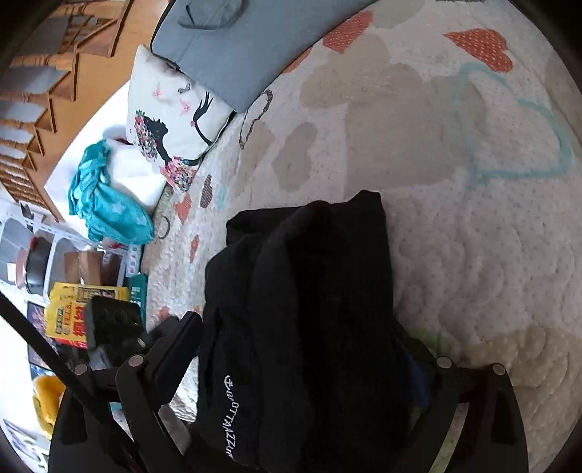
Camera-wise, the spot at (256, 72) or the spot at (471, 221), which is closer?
The spot at (471, 221)

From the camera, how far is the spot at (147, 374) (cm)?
6.3 cm

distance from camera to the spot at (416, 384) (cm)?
6.4 cm

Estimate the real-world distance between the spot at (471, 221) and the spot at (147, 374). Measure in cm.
15.3 cm

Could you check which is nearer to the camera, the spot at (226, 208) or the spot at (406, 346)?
The spot at (406, 346)

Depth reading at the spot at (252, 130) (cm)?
30.7 cm

